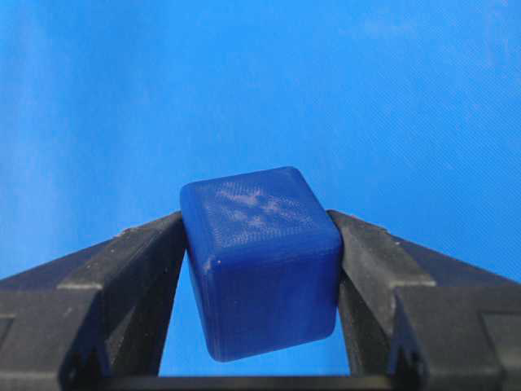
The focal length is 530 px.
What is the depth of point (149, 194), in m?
0.243
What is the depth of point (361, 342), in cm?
12.6
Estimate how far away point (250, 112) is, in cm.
25.3
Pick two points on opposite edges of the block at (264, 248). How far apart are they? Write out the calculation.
Real size ≈ 5.4 cm
Edges: (252, 173), (281, 349)
Size in the image = √((281 − 252)² + (349 − 173)²) = 178 px
